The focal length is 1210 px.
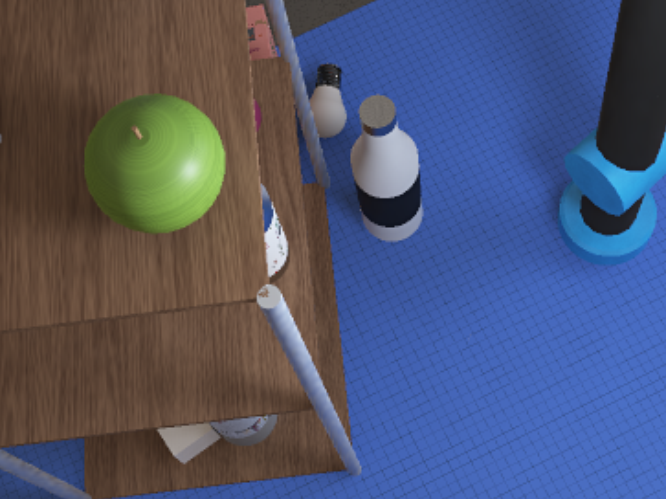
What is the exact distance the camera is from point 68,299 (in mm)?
628

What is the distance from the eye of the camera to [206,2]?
0.680m

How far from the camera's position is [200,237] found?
63.3cm

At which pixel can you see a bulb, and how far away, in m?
(327,101), 1.200 m

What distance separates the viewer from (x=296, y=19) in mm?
2275

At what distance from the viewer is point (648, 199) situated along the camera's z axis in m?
1.142

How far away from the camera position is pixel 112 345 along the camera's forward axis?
0.897 metres

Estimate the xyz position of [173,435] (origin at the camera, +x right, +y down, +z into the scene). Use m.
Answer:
(-0.143, 0.166, 1.099)

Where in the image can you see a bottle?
(386,173)

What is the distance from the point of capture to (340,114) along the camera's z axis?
1202mm

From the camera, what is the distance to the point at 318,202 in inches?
47.42

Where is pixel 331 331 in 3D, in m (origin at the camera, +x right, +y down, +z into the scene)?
(-0.002, 0.077, 1.160)
